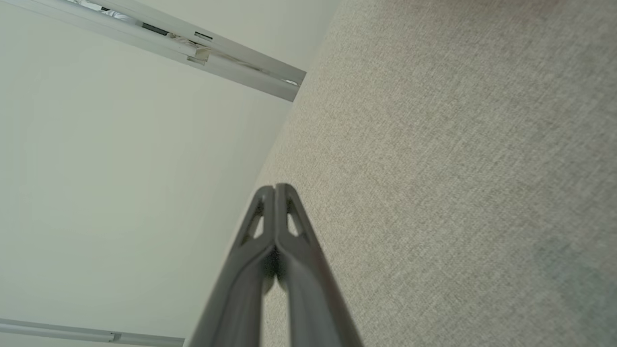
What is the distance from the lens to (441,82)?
206mm

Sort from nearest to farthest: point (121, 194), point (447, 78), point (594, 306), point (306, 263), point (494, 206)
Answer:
point (306, 263), point (594, 306), point (494, 206), point (447, 78), point (121, 194)

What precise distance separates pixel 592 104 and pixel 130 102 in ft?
2.397

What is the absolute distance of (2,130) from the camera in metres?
0.622

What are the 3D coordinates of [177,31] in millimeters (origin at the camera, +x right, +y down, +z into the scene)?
(-257, -279, 620)

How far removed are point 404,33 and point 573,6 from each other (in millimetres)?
111

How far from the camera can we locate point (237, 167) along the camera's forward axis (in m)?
0.816

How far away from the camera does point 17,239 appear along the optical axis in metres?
0.776

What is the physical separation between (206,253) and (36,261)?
0.474m

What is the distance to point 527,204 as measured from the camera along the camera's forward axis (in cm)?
15.1

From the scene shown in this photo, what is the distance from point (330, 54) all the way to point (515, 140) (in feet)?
0.799

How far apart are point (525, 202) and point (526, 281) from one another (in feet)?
0.105

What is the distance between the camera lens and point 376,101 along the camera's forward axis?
0.255m

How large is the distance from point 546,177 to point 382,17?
7.52 inches

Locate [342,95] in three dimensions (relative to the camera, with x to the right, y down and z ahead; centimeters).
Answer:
(3.0, -7.1, 30.6)

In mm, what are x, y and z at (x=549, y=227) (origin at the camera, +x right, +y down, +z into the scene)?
(94, 21, 142)

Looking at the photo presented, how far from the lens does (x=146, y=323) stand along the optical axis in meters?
1.085

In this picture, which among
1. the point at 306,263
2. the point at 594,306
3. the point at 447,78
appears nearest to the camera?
the point at 306,263

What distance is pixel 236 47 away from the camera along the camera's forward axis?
26.19 inches

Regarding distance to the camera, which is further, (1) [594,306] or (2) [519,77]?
(2) [519,77]

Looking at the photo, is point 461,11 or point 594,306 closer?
point 594,306

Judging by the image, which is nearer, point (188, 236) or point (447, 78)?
point (447, 78)

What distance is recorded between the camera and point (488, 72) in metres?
0.181
